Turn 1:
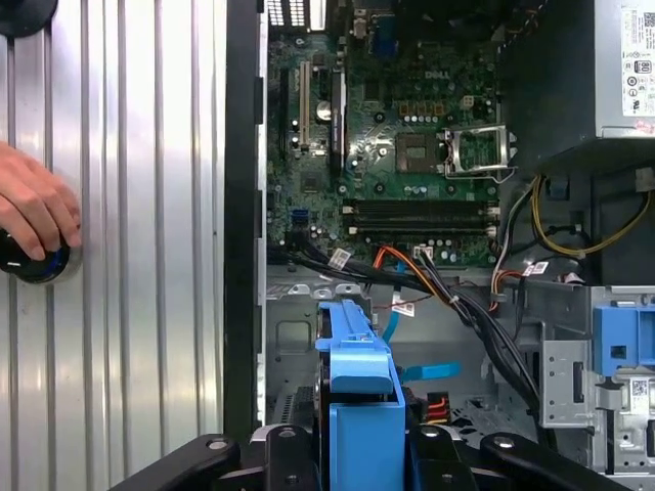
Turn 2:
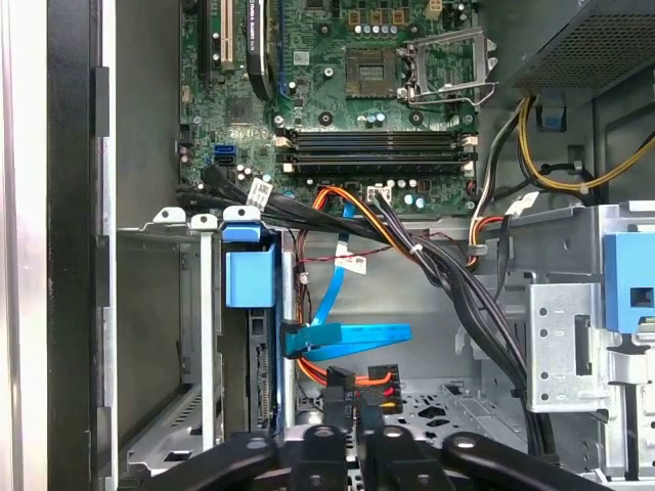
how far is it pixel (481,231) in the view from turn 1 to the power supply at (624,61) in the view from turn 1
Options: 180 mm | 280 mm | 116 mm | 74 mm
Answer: 180 mm
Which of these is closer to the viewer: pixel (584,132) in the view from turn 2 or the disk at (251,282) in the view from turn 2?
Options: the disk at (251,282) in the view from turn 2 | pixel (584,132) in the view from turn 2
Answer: the disk at (251,282) in the view from turn 2
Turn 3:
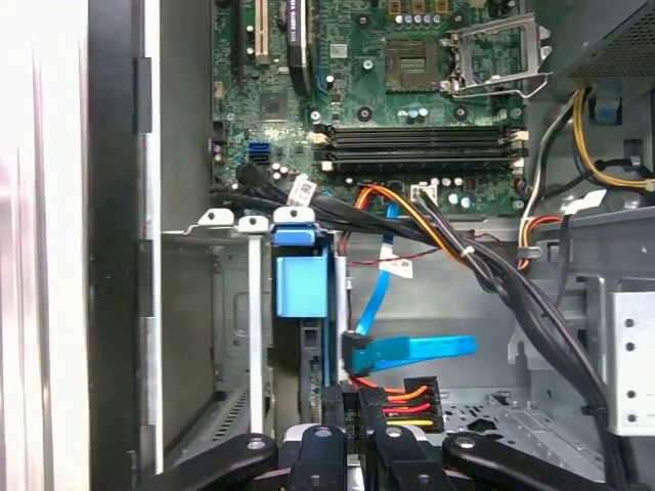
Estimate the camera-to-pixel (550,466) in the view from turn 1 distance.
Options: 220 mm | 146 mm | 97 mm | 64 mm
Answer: 97 mm
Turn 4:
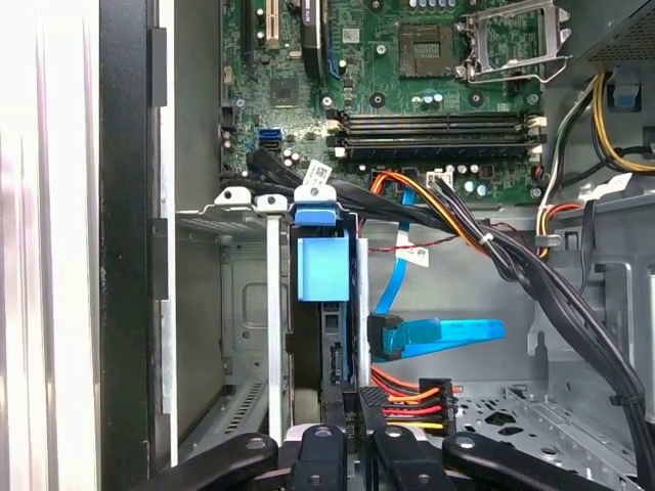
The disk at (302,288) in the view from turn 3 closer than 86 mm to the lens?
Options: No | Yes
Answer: No
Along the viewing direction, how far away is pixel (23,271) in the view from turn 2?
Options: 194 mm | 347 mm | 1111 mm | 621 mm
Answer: 347 mm
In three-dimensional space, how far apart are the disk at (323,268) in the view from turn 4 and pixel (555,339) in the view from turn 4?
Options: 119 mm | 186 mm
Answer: 186 mm
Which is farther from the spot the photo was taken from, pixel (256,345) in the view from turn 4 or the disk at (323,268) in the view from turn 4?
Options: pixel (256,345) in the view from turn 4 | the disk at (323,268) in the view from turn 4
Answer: pixel (256,345) in the view from turn 4
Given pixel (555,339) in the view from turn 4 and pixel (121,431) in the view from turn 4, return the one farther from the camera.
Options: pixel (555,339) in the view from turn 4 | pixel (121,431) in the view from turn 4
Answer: pixel (555,339) in the view from turn 4
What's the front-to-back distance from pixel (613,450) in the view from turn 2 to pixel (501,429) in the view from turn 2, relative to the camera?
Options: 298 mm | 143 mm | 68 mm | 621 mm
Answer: 68 mm
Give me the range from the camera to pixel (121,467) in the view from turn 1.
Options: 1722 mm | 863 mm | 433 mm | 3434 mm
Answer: 433 mm
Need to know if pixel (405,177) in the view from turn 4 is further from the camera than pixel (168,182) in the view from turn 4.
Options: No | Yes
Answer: Yes
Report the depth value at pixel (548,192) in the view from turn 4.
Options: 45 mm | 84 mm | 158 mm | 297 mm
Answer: 297 mm
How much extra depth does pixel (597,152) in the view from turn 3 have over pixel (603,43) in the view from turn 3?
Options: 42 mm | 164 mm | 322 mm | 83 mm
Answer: 83 mm
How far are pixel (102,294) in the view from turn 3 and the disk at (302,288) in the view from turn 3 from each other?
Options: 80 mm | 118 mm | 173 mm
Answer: 80 mm
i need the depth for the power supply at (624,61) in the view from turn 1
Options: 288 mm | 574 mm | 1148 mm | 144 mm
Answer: 288 mm
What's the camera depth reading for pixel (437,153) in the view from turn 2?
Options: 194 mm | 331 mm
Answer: 331 mm
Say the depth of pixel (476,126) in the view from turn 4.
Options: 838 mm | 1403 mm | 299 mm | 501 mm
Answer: 299 mm
